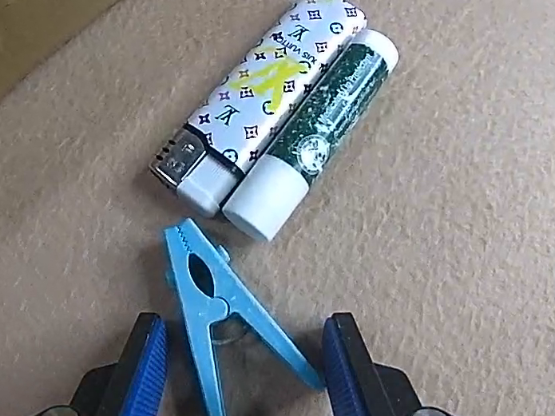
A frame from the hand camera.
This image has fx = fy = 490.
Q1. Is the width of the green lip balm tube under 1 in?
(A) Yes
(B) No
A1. A

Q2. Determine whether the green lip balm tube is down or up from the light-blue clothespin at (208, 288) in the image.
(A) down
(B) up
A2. B

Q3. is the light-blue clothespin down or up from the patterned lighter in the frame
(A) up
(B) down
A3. B

